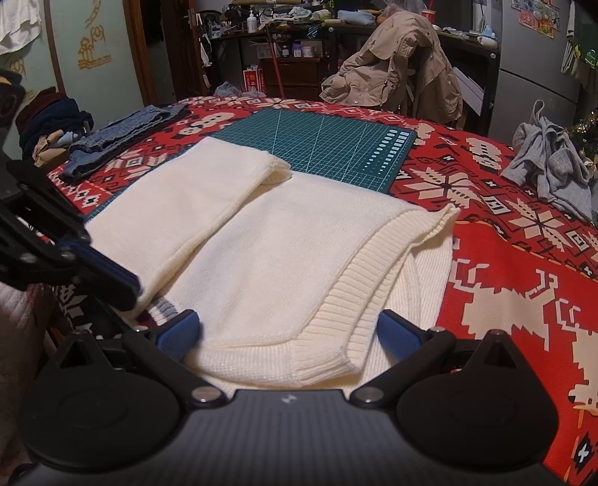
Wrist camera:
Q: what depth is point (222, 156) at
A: 0.273 metres
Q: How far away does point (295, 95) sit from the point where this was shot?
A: 1.790 metres
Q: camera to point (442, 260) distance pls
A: 0.183 metres
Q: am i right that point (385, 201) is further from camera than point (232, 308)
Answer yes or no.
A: Yes
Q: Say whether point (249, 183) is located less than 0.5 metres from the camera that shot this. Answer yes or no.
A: Yes
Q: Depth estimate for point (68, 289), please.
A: 0.196 metres
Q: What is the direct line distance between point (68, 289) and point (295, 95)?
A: 1.967 metres
